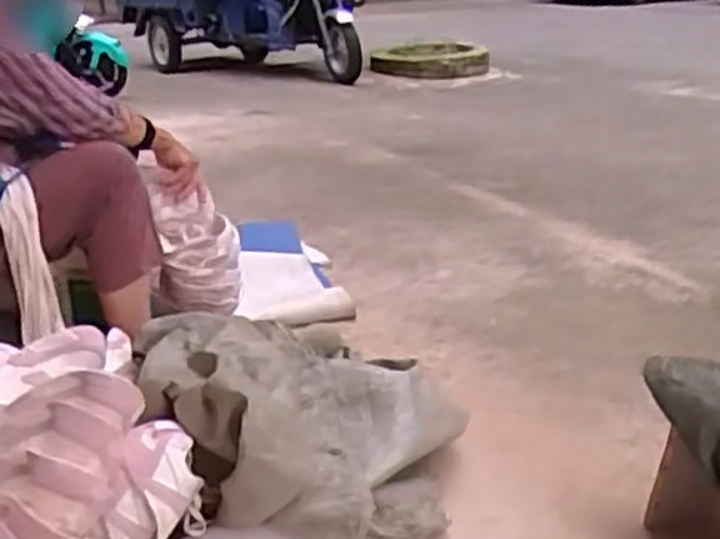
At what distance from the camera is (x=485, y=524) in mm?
1213

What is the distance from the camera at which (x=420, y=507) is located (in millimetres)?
1193

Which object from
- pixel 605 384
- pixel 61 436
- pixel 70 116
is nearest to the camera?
pixel 61 436

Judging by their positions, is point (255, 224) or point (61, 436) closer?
point (61, 436)

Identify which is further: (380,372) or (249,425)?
(380,372)

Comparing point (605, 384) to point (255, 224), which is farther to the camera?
point (255, 224)

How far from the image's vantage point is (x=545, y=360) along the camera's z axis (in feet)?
5.511

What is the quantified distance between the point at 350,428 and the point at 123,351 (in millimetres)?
468

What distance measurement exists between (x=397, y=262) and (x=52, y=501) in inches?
58.19

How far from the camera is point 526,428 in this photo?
1.476 metres

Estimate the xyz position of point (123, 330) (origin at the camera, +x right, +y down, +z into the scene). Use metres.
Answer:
(-0.398, 0.104, 1.495)

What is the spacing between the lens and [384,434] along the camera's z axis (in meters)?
1.195

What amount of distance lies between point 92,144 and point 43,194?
0.113 metres

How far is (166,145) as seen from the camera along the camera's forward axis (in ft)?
5.200

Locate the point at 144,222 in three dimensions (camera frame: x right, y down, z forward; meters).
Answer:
(-0.346, -0.075, 1.422)

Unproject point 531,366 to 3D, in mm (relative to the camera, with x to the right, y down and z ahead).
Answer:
(331, 188, 1673)

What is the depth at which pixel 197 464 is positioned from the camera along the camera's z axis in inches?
44.63

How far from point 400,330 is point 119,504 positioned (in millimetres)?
886

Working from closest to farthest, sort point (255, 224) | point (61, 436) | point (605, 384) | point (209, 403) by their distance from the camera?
1. point (61, 436)
2. point (209, 403)
3. point (605, 384)
4. point (255, 224)

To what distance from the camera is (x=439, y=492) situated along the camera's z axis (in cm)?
127.9

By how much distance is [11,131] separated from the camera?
5.380ft

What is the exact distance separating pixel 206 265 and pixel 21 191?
39.4 cm

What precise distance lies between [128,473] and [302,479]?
0.685ft
